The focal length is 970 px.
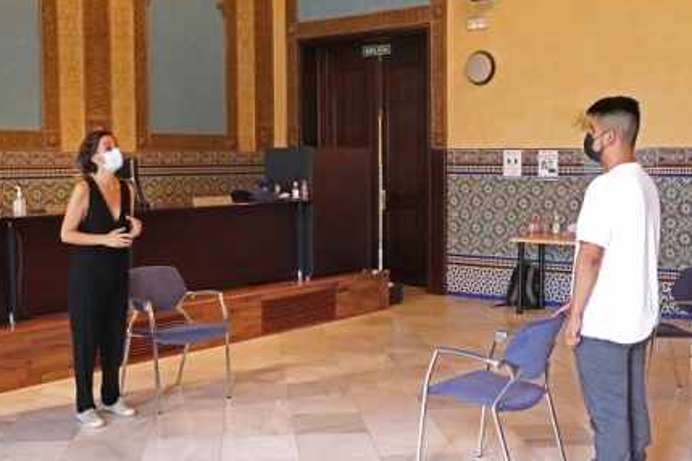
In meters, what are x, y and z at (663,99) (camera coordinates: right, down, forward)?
(2.61, -1.08, 7.93)

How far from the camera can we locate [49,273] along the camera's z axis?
20.3 ft

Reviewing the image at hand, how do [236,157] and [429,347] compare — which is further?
[236,157]

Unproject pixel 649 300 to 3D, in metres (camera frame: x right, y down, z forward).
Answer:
(1.11, 0.26, 3.51)

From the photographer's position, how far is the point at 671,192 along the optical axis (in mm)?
7939

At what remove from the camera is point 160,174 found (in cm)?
935

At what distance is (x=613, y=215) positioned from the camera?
11.2 ft

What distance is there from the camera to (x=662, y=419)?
16.8 feet

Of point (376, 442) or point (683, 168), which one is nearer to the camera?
point (376, 442)

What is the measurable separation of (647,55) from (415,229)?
2.90 m

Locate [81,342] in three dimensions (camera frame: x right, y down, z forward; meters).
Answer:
(-1.35, 0.57, 4.98)

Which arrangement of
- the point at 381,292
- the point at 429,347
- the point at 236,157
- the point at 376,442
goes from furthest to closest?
the point at 236,157, the point at 381,292, the point at 429,347, the point at 376,442

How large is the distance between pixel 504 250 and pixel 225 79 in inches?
133

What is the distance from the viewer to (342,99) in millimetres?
10269

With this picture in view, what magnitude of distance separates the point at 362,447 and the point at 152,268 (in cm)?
177

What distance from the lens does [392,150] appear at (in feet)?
32.4

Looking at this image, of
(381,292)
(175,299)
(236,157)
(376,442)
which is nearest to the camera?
(376,442)

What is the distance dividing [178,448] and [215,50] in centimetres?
598

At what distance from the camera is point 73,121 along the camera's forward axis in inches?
340

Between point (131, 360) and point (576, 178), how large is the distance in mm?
4195

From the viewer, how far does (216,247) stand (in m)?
7.37

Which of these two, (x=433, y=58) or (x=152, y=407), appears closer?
(x=152, y=407)

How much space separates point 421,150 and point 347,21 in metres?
1.51
